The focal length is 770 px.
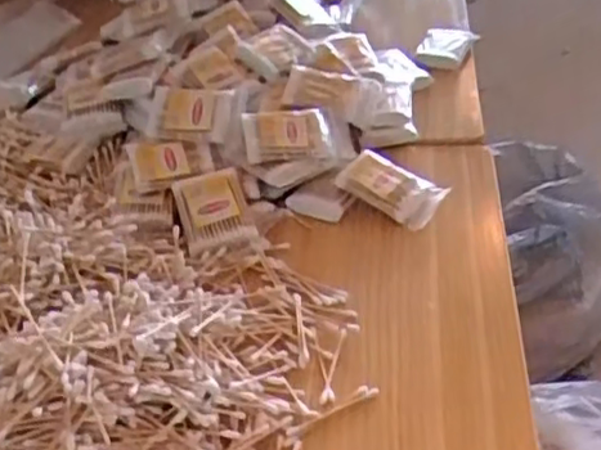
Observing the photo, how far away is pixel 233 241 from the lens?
67.8 cm

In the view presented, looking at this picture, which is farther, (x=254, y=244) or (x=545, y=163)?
(x=545, y=163)

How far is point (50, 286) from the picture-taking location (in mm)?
586

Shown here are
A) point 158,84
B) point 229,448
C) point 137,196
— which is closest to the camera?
point 229,448

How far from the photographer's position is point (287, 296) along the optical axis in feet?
2.083

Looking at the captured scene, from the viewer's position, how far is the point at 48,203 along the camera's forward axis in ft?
2.355

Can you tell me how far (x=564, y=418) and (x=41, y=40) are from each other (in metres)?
0.829

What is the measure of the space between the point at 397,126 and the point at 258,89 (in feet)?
0.482

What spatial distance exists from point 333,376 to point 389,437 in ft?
0.207

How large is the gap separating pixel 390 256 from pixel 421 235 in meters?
0.050

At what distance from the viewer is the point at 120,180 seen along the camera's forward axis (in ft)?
2.455

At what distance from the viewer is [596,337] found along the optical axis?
1.176m

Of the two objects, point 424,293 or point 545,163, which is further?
point 545,163

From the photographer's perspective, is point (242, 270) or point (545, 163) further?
point (545, 163)

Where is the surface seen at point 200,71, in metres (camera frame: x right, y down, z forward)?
(-0.101, -0.154, 0.775)

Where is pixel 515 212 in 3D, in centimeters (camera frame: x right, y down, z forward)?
(33.4, -1.9, 119.9)

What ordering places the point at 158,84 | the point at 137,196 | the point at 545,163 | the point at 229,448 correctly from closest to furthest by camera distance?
1. the point at 229,448
2. the point at 137,196
3. the point at 158,84
4. the point at 545,163

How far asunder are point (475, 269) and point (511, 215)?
0.546 meters

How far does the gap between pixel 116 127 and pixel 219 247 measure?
0.201 metres

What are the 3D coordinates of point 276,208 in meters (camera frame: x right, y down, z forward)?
(-0.023, -0.015, 0.726)

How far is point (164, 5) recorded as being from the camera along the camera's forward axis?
0.829 meters

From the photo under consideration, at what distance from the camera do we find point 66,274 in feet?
1.967

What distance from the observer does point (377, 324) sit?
1.969 feet
